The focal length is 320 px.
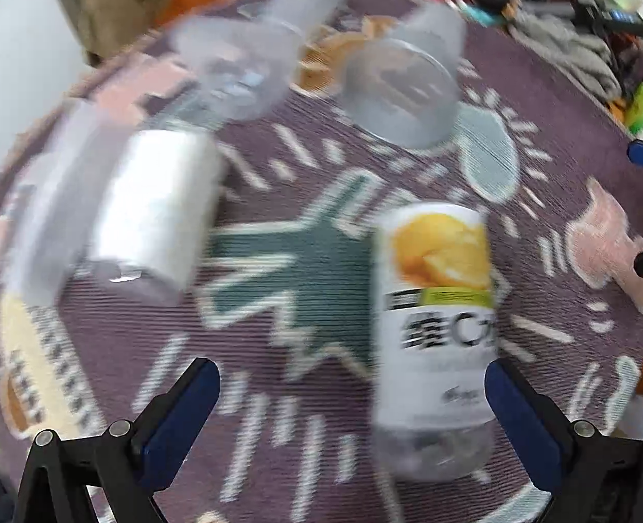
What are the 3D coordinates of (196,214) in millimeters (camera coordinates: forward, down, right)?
(182, -29, -77)

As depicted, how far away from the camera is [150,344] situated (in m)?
0.19

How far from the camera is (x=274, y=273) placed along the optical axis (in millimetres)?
201

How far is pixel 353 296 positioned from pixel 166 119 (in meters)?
0.24

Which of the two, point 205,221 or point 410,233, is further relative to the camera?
point 205,221

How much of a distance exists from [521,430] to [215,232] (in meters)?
0.21

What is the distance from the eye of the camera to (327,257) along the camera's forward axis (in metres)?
0.20

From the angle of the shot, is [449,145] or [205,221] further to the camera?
[449,145]

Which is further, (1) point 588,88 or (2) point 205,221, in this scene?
(1) point 588,88

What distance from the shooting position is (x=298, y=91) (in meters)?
0.26

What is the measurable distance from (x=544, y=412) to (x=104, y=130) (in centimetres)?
39.6

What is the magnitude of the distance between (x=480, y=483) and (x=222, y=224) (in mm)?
247

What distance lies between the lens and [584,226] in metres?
0.20

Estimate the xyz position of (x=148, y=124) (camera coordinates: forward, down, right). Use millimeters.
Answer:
(259, -134, -174)

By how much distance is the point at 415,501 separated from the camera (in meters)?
0.15

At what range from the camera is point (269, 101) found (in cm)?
25.0

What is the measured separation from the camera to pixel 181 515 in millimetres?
146

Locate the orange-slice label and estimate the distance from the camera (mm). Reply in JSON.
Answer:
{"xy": [435, 321], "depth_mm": 126}
